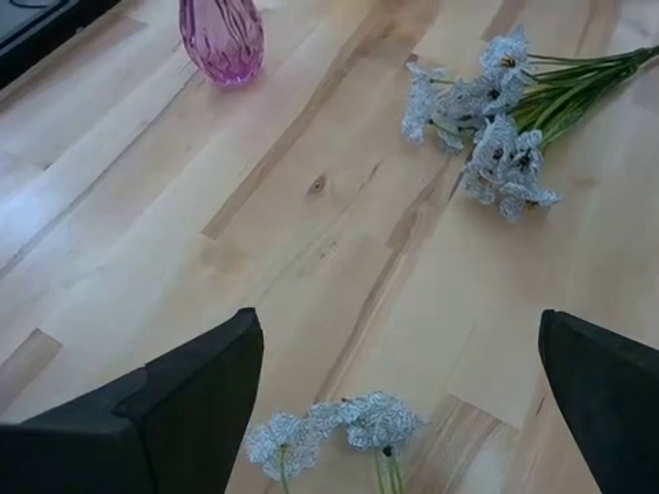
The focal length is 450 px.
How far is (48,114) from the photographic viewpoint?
1.170 ft

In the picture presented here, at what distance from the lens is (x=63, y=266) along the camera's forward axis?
286mm

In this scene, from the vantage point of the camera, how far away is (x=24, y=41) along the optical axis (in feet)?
1.243

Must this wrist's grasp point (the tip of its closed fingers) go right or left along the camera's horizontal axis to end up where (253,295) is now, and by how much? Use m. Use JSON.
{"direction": "left", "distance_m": 0.063}

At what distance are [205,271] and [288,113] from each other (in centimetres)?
13.9

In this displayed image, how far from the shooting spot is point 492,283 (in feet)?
0.843

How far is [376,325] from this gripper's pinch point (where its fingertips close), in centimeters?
14.4

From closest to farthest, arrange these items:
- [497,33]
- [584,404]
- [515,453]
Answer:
[584,404]
[515,453]
[497,33]

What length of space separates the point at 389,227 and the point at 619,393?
21.2 centimetres

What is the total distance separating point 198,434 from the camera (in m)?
0.075

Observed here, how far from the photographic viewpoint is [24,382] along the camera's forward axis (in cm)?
25.1

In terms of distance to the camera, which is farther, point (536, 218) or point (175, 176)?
point (175, 176)

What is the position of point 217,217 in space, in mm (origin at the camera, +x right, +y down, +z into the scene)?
(-72, -19, 297)

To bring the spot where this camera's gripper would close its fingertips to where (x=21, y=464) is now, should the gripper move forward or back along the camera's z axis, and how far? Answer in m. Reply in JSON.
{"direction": "back", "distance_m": 0.066}

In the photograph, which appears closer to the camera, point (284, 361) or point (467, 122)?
point (284, 361)

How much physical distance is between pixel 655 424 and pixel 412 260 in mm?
204

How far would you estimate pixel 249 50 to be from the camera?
0.334 meters

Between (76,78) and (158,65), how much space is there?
0.217ft

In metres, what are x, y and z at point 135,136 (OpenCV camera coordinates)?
(-0.143, -0.081, 0.339)

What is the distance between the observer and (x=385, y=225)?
283mm

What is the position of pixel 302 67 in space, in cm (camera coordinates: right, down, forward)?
(-2.1, -14.6, 36.5)

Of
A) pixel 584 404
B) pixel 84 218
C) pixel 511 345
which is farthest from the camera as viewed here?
pixel 84 218

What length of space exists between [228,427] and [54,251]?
0.259m

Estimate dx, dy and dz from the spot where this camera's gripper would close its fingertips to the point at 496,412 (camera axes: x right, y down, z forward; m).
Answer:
(0.067, 0.065, 0.113)

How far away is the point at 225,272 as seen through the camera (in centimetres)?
27.5

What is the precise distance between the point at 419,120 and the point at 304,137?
0.274 ft

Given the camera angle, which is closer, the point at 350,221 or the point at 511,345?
the point at 511,345
